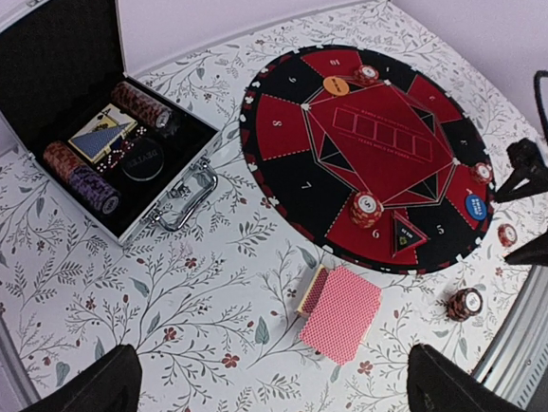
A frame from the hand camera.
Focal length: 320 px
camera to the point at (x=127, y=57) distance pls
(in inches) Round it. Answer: 19 inches
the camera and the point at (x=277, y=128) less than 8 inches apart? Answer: no
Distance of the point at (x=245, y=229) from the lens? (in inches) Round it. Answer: 16 inches
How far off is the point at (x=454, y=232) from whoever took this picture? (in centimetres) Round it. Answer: 45 centimetres
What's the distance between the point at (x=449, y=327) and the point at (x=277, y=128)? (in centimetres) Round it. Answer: 39 centimetres
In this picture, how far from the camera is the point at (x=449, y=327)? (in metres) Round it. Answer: 0.39 metres
